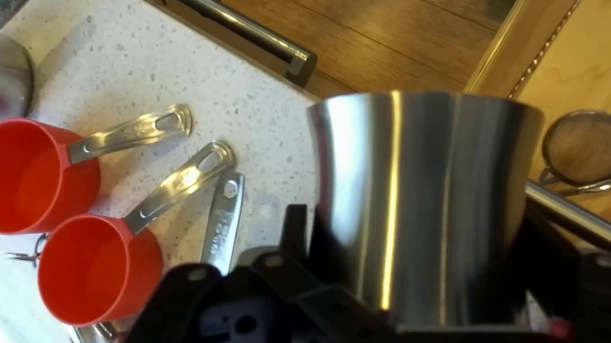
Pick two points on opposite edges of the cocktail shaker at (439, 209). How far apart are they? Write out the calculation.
Physical size ~ 5.9 cm
Edges: (317, 208), (522, 211)
Apparent size = sqrt((522 - 317)**2 + (211 - 208)**2) = 205 px
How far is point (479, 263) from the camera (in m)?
0.12
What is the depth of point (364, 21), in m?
1.17
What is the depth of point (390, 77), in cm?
114.8
